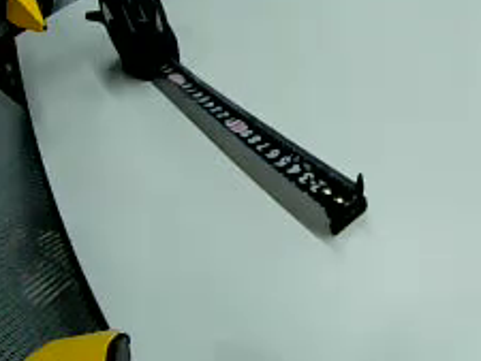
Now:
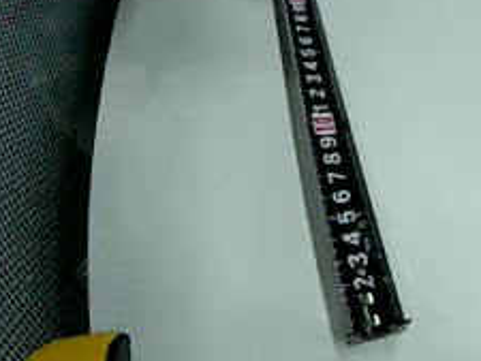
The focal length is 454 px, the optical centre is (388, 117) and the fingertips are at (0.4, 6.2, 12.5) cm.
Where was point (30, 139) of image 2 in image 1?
[4, 252]
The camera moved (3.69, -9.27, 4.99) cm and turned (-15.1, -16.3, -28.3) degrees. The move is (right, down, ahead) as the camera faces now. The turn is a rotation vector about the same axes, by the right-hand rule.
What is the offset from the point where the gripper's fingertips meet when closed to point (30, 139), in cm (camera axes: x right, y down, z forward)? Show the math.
In image 1: (4, 252)
Lens distortion: too large to triangulate
Depth by eye ≈ 19.5 cm
Right of the camera ≈ -19.9 cm
Down from the camera ≈ 1.2 cm
Offset = (right, down, depth) − fingertips = (-19.9, 1.2, 19.5) − (0.4, 6.2, 12.5) = (-20.3, -5.0, 7.0) cm
Between the fingers? no
